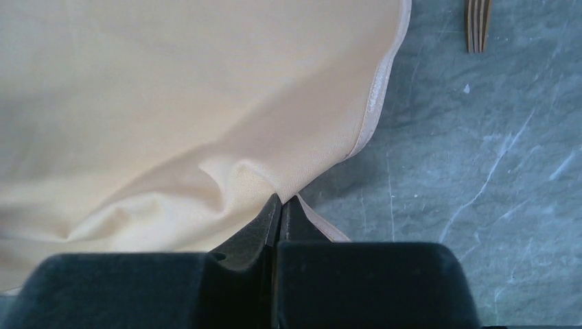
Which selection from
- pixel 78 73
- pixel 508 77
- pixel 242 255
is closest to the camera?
pixel 242 255

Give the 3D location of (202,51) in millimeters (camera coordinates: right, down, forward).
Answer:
(-71, -84, 223)

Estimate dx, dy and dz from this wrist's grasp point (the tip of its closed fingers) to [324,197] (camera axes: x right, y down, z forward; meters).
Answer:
(0.029, 0.009, 0.097)

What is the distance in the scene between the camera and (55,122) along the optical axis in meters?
0.247

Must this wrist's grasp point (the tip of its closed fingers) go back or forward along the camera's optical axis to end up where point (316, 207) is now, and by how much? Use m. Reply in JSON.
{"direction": "forward", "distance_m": 0.100}

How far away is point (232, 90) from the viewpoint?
0.230m

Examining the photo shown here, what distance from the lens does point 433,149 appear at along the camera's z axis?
229 millimetres

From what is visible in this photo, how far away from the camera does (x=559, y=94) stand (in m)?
0.212

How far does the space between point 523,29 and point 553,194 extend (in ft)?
0.422

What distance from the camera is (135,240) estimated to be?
263 millimetres

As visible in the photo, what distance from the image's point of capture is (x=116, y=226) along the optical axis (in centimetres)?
26.3

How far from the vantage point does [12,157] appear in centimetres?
25.8

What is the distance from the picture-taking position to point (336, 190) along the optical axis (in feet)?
0.800

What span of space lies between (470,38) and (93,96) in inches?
11.37

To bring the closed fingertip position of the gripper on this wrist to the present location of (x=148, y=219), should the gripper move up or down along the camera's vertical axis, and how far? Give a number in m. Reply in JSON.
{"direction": "down", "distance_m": 0.030}

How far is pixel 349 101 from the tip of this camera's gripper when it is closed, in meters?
0.106

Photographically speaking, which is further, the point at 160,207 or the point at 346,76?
the point at 160,207

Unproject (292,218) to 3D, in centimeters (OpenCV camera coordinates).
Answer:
(-0.1, 2.0, 10.6)

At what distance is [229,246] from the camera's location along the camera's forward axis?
8.2 cm

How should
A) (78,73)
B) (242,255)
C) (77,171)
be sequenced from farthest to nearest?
(77,171) > (78,73) > (242,255)

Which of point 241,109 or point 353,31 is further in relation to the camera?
point 241,109

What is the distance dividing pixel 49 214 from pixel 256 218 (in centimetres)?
27.0

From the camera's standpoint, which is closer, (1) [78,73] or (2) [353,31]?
(2) [353,31]

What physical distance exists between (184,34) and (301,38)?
3.43 inches

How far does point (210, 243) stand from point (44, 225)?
16.0 centimetres

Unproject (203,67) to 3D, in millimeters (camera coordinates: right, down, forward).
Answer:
(-71, -73, 226)

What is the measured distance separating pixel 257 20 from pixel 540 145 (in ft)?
0.759
